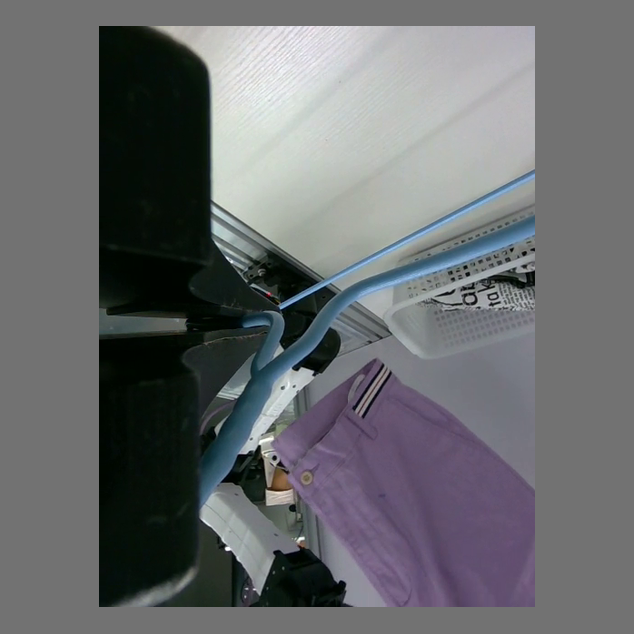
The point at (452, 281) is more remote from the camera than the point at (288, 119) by 12.9cm.
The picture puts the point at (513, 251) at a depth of 46.9cm.
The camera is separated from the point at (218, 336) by 8.4cm.
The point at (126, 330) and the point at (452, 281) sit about 48.1cm from each other.
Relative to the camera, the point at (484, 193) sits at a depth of 47.7cm.
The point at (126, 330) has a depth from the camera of 6.3cm.
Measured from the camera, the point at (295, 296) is 57.2cm away.
